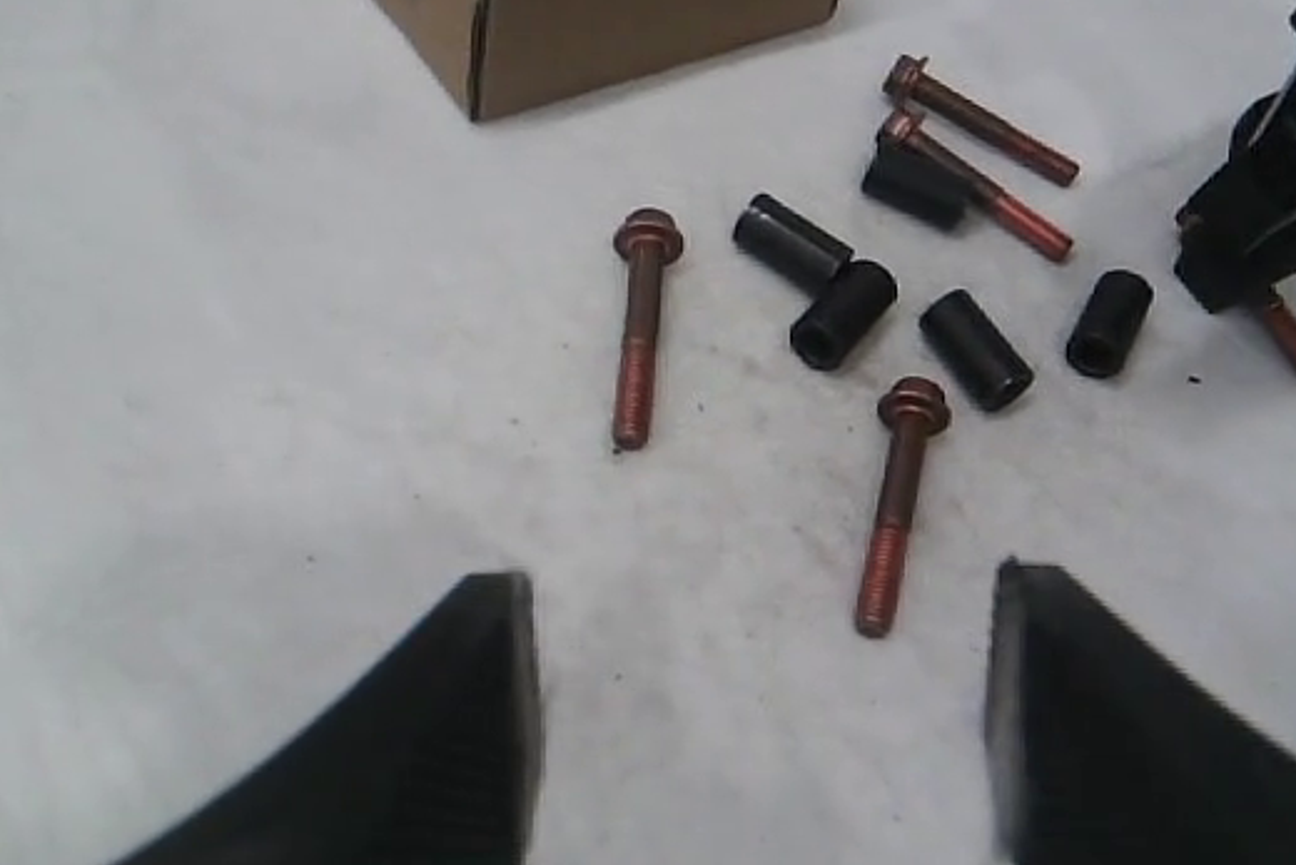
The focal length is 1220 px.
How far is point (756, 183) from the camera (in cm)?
39.7
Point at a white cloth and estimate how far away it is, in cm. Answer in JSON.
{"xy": [287, 317], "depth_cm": 32.3}
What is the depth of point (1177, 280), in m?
0.417
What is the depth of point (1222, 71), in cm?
50.0
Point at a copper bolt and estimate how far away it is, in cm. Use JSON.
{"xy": [913, 410], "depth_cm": 33.9}
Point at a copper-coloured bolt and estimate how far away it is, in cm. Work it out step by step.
Pixel: (908, 86)
Opposite edges: (893, 72), (1078, 164)
Apparent size = sqrt((1078 - 893)**2 + (164 - 72)**2) = 207 px
Actual size ~ 7.2 cm
Distance from the camera = focal length * actual size / apparent size = 1220 * 7.2 / 207 = 42.4 cm
